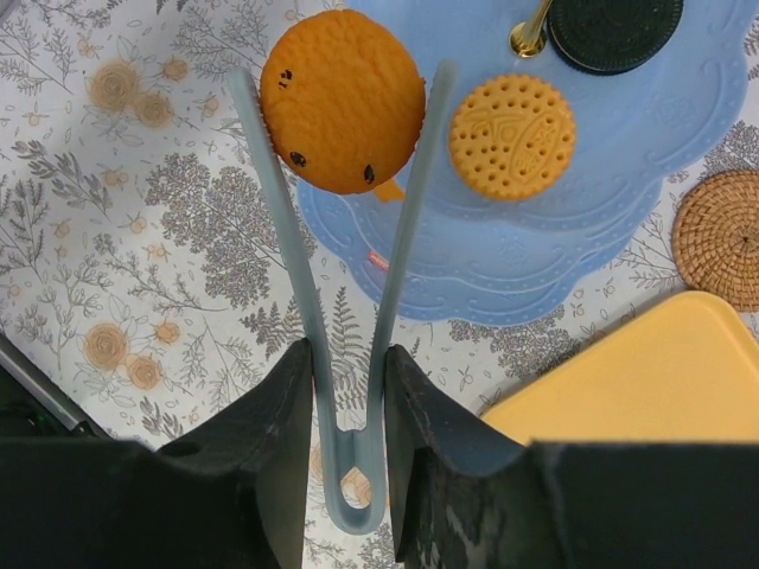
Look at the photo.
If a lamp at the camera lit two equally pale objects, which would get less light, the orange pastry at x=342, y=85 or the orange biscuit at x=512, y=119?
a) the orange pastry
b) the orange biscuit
b)
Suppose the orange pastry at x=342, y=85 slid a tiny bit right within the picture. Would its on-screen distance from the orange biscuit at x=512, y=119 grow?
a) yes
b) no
b)
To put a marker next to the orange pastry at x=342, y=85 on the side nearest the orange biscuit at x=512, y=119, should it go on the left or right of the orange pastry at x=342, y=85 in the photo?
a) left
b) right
b)
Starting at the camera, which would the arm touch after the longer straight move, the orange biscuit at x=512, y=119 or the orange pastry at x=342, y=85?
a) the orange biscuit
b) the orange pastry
a)
